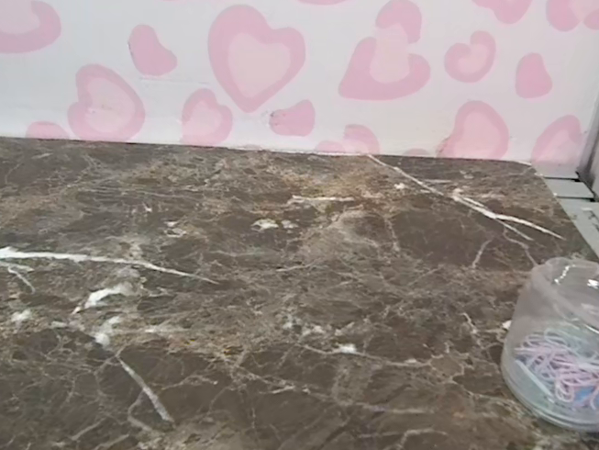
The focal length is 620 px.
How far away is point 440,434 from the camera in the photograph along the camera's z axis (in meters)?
0.266

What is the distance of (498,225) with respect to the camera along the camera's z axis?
40.7 cm

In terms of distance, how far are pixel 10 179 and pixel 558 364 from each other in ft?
1.131

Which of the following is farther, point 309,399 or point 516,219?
point 516,219

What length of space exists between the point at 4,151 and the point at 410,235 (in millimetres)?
286

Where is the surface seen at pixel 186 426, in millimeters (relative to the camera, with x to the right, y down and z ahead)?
(-47, 79, 262)

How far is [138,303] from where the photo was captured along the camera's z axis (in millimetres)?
322

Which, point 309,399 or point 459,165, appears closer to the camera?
point 309,399

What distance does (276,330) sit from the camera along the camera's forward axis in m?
0.313

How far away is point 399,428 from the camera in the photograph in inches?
10.51

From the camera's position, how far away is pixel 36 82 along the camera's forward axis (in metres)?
0.480

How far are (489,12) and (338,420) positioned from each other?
12.83 inches

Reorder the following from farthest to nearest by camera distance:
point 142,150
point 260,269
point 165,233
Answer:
point 142,150, point 165,233, point 260,269

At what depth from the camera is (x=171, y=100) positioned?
492mm

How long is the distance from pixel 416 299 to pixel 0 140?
316mm

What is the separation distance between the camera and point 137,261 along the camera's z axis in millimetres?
350

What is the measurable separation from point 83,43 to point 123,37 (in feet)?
0.100

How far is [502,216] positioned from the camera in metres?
0.416

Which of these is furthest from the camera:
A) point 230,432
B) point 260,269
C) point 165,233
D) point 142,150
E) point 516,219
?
point 142,150

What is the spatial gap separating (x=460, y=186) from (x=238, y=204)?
16.2cm

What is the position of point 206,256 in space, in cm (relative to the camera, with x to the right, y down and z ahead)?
(-5.2, 1.7, 35.9)

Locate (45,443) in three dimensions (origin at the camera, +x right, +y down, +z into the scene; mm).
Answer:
(-101, 81, 252)

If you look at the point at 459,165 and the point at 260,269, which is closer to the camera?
the point at 260,269
